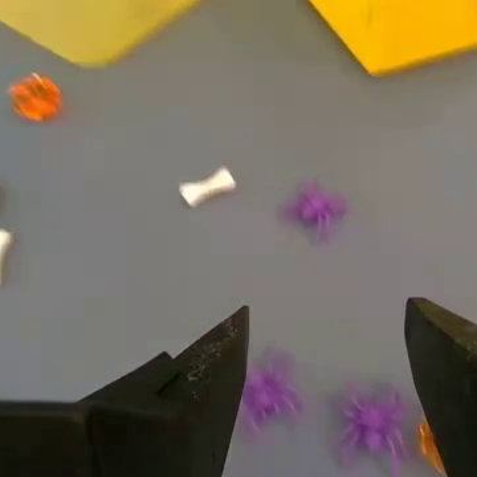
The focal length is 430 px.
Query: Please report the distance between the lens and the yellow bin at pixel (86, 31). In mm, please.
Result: around 253 millimetres
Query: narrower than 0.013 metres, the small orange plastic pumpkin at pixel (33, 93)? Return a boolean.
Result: false
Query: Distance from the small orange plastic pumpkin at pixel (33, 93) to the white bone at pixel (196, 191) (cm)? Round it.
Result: around 11 centimetres
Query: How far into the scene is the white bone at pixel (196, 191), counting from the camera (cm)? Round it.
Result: around 20 centimetres
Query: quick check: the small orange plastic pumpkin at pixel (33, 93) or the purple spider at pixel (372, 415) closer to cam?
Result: the purple spider
